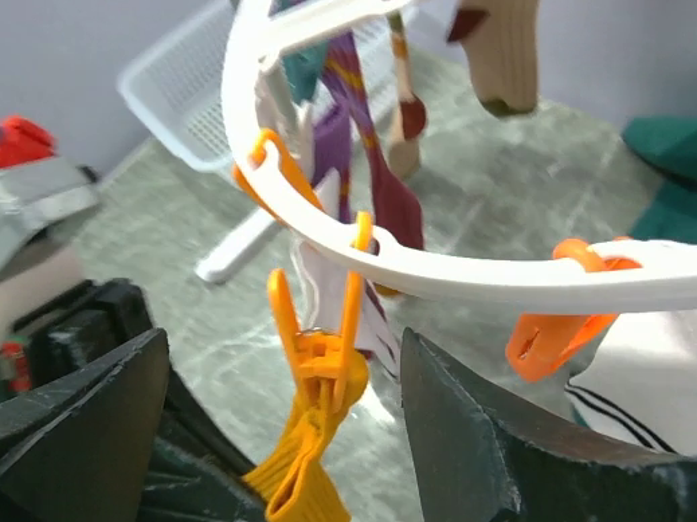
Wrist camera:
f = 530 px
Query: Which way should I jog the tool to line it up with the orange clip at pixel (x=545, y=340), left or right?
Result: right
